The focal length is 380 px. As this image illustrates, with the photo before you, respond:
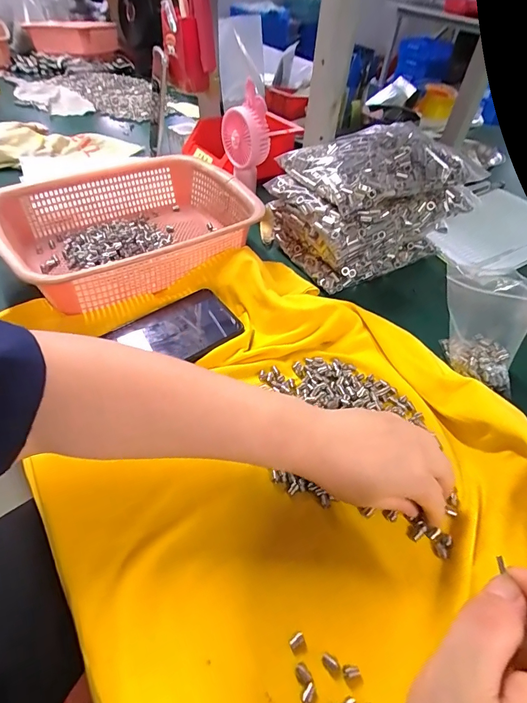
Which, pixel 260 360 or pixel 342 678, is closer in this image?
pixel 342 678

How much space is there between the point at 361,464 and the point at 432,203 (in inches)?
14.31

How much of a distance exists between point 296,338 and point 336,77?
315mm

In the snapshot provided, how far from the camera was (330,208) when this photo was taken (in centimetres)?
43.2

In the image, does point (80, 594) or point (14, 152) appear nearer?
point (80, 594)

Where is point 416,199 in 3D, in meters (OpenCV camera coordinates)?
(0.187, -0.186, 0.465)

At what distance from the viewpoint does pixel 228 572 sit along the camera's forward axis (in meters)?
0.270

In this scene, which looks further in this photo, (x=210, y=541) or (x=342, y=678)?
(x=210, y=541)

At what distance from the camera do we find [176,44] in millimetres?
600

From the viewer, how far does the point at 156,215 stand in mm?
573

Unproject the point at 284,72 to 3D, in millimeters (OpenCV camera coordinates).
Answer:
(52, -702, 955)

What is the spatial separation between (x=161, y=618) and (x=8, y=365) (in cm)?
18.7

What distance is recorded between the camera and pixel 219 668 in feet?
0.774

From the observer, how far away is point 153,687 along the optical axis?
8.96 inches

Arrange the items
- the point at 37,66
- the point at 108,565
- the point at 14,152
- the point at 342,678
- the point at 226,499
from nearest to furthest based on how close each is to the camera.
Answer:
the point at 342,678 < the point at 108,565 < the point at 226,499 < the point at 14,152 < the point at 37,66

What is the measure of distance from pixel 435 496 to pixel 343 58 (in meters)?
0.479

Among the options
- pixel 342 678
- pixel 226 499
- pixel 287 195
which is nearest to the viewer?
pixel 342 678

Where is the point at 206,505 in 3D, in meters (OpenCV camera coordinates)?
(-0.045, 0.122, 0.301)

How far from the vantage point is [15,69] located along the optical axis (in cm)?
108.0

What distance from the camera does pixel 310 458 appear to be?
25.3 cm

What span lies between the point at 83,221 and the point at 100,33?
0.993m

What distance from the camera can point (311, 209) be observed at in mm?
443

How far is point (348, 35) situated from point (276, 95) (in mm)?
473
